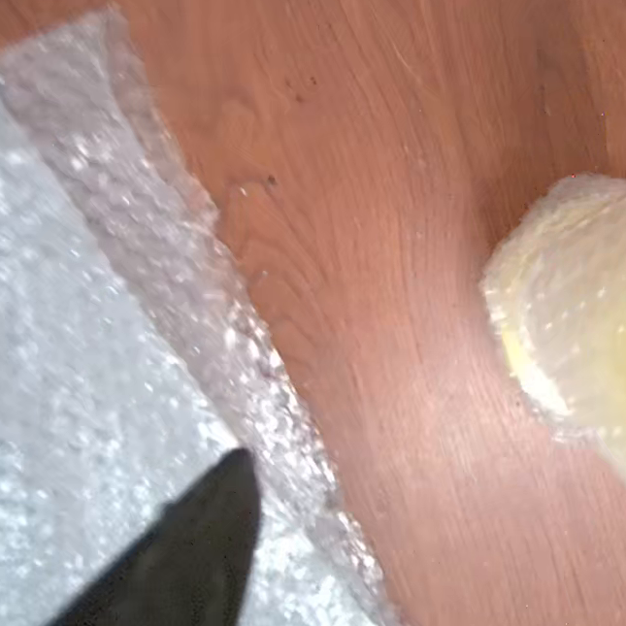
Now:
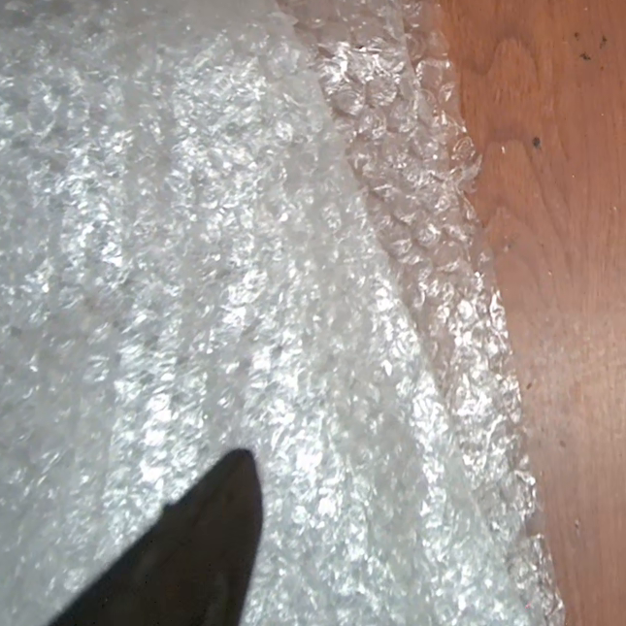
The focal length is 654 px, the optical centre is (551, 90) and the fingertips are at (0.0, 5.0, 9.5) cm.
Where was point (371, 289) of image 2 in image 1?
[129, 328]
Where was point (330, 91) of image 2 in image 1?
[76, 176]
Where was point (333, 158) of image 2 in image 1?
[75, 230]
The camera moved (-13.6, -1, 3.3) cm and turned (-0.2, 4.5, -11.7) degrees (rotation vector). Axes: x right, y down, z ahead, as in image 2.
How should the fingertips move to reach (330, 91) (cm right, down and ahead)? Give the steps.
Match in image 1: (76, 176)
Lens distortion: small
Without the rotation = (76, 176) rotated by (0.2, -4.5, 11.7) degrees = (-15, 69)
Disparity in x = -15 - 330 = -345 px
Pixels from centre = -15 - 551 = -566 px
Depth = (focal length · move right - pixels from centre · move ahead) / disparity = (654 · (-13.6) - (-566) · 3.3) / (-345) = (-8894.4 - (-1867.8)) / (-345) = -7026.6 / (-345) = 20.4 cm
Right of the camera = (x - centre x) · depth / focal length = (330 - 551) · 20.4 / 654 = -6.9 cm
Down from the camera = (y - centre y) · depth / focal length = (91 - 90) · 20.4 / 654 = 0.0 cm
Offset = (right, down, depth) - fingertips = (-6.9, 0.0, 20.4) - (0.0, 5.0, 9.5) = (-6.9, -5.0, 10.9) cm
Would the fingertips close on that exact spot? no
